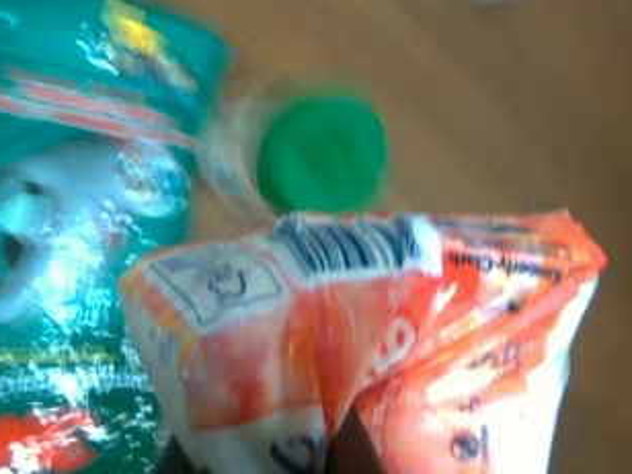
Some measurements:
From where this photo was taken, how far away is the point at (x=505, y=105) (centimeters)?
It's roughly 49.5 cm from the lens.
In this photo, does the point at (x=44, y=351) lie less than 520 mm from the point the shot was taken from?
Yep.
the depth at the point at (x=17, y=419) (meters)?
Looks like 0.311 m.
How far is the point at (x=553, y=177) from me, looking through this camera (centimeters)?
Maybe 53.4 cm.
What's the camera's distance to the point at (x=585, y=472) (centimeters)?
The point at (x=585, y=472) sits about 60.7 cm away.
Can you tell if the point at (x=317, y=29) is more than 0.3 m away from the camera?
Yep.
